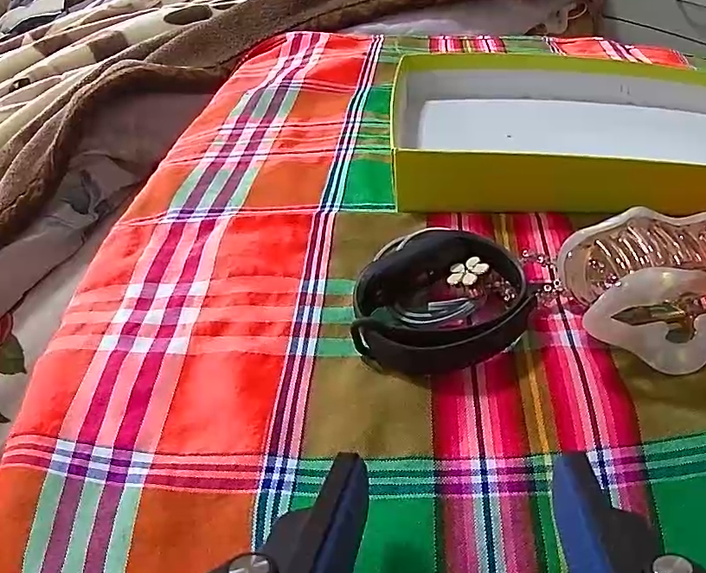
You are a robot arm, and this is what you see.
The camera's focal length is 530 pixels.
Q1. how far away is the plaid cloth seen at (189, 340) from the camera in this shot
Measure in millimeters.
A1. around 202 millimeters

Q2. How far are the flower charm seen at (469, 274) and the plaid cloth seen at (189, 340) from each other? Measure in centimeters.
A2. around 11.1 centimeters

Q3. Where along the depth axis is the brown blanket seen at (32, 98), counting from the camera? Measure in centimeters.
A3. around 63.5 centimeters

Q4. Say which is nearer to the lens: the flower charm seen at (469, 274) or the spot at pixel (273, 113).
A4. the flower charm seen at (469, 274)

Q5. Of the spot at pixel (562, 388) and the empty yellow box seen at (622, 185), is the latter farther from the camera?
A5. yes

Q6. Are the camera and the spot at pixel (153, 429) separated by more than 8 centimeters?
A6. yes

